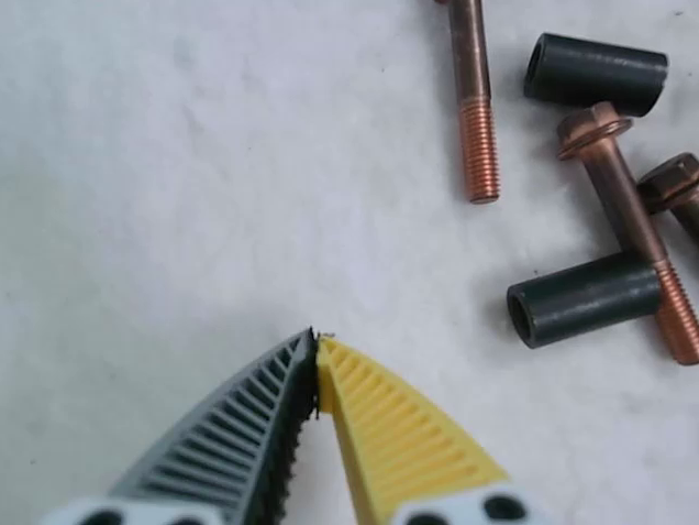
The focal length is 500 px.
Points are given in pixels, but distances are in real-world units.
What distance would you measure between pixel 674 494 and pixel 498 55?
13.4 centimetres

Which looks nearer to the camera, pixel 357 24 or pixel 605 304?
pixel 605 304

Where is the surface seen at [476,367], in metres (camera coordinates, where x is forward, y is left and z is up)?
(0.140, -0.036, -0.029)

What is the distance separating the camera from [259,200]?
0.151 m

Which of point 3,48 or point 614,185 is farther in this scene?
point 3,48

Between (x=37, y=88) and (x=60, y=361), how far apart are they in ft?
0.294

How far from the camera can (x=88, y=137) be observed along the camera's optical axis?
0.522ft

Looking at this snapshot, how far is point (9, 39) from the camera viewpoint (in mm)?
168

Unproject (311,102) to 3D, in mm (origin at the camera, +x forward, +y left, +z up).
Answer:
(156, 12, 50)

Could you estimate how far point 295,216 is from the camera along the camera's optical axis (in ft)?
0.492

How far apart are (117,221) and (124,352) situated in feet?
0.131

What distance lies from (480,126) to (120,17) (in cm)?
12.4

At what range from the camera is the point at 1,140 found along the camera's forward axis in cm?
16.2

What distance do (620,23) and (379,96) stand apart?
7.6cm

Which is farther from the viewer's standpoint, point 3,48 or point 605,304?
point 3,48

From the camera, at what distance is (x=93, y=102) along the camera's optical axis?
0.161 m

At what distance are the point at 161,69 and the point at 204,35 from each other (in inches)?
0.71

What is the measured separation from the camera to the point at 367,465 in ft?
0.274

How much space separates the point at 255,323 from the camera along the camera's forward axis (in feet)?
0.477

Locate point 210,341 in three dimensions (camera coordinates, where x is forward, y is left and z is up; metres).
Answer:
(0.145, 0.041, -0.023)

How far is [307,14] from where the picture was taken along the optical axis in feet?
0.529
